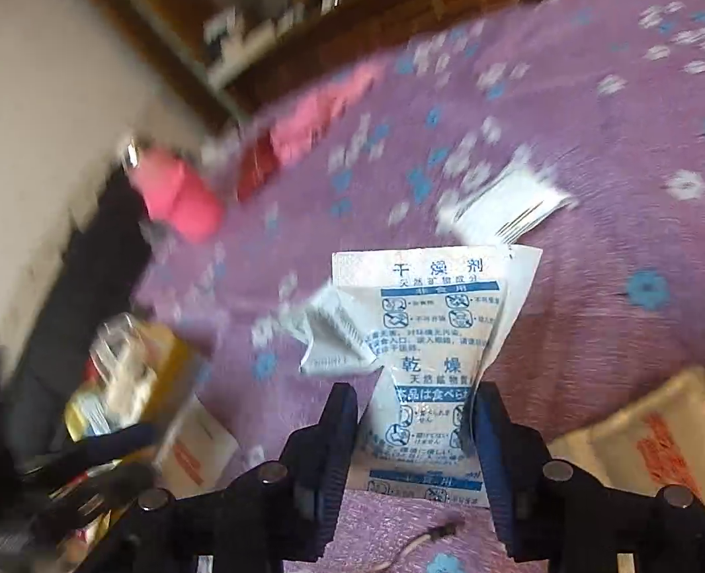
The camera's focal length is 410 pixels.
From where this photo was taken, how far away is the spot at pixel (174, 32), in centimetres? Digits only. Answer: 123.5
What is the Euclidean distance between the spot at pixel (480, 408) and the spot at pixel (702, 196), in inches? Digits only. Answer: 7.4
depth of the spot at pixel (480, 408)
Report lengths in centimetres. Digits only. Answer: 10.5
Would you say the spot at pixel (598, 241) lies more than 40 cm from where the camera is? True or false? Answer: False.
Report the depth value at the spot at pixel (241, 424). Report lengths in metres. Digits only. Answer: 0.289
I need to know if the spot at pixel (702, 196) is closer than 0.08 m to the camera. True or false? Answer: False.
